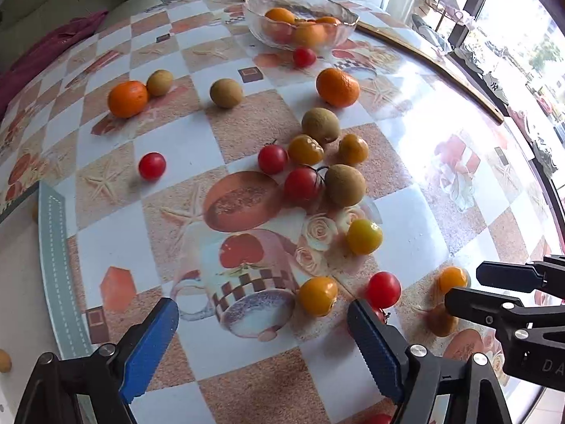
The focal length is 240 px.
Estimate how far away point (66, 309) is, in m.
0.113
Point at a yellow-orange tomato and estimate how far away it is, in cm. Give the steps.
Position in the image: (318, 295)
Edge pixels: (306, 312), (328, 276)
Apparent size = sqrt((328 - 306)**2 + (312 - 276)**2) = 42 px
Actual size ~ 2.3 cm
Distance from the camera = focal length * actual size / apparent size = 240 * 2.3 / 42 = 13.1 cm
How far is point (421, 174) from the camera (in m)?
0.161
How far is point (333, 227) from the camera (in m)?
0.149
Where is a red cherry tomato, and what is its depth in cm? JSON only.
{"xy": [383, 289], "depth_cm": 12.3}
